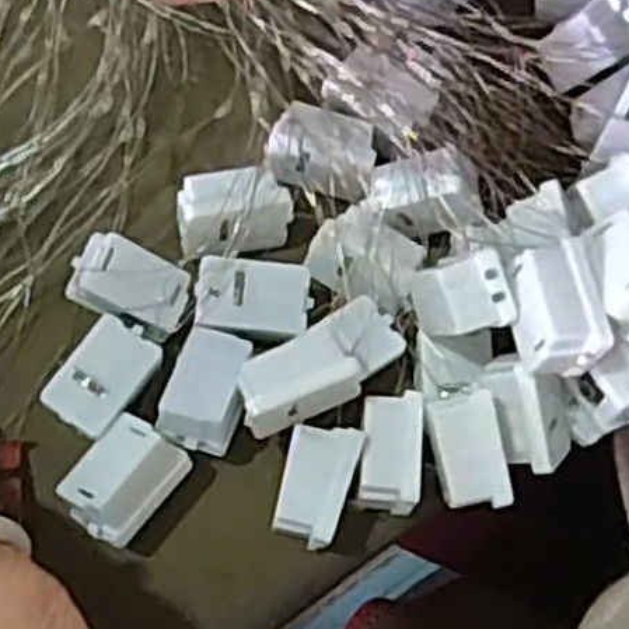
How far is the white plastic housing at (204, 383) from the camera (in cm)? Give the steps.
Endpoints: (232, 334), (185, 448)
Physical span ≈ 2.8 cm
Span in pixels = √((232 − 185)² + (448 − 334)²) = 123 px
Focal length ≈ 1040 px
Distance = focal length × physical span / span in pixels = 1040 × 2.8 / 123 = 23.7 cm
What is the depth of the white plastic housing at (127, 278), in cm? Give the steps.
Endpoints: (74, 259), (187, 309)
Physical span ≈ 2.8 cm
Span in pixels = √((187 − 74)² + (309 − 259)²) = 124 px
Distance = focal length × physical span / span in pixels = 1040 × 2.8 / 124 = 23.5 cm
